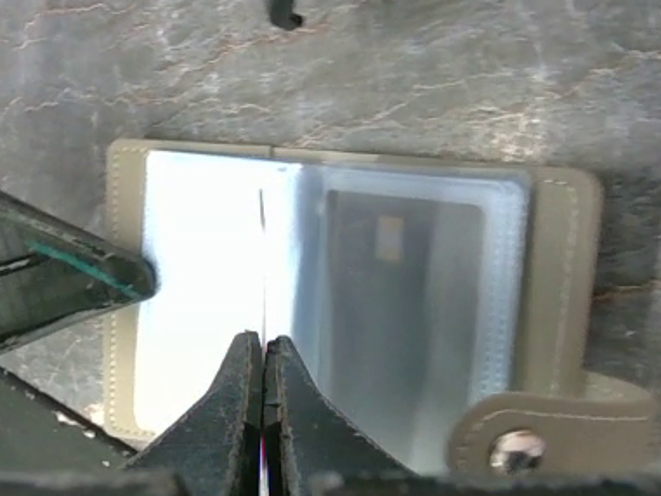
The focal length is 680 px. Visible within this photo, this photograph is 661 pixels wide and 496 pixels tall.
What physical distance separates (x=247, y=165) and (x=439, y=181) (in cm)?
6.1

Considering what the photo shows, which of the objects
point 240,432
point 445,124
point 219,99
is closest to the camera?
point 240,432

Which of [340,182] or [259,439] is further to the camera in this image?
[340,182]

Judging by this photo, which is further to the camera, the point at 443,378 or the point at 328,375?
the point at 328,375

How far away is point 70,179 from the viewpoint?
0.261 metres

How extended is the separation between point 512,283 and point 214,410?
8.5 cm

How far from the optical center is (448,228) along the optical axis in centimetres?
16.6

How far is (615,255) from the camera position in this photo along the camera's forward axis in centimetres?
16.0

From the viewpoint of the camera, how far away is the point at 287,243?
197 mm

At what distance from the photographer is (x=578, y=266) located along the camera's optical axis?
15.6 centimetres

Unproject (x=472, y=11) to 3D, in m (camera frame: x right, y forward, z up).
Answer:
(0.035, 0.173, 0.058)

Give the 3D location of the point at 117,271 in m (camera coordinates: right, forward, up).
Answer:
(-0.069, 0.214, -0.008)

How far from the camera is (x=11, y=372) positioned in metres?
0.296

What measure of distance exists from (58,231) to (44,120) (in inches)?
3.32

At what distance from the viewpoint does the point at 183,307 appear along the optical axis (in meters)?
0.217

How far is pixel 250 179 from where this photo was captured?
202 mm

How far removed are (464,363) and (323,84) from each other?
8.7cm
